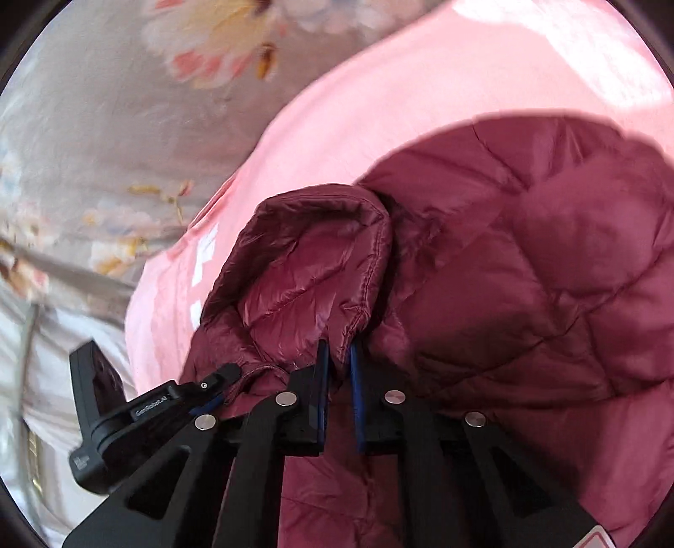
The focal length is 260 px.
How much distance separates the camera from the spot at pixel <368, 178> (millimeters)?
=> Around 165 mm
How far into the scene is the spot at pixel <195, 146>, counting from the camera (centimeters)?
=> Around 31.0 cm
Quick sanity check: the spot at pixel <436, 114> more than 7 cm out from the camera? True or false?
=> True
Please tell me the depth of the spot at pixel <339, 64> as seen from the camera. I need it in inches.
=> Around 10.4 in
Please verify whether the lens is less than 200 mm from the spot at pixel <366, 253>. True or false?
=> True
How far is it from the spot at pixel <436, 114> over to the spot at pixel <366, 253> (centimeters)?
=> Around 12.8 cm
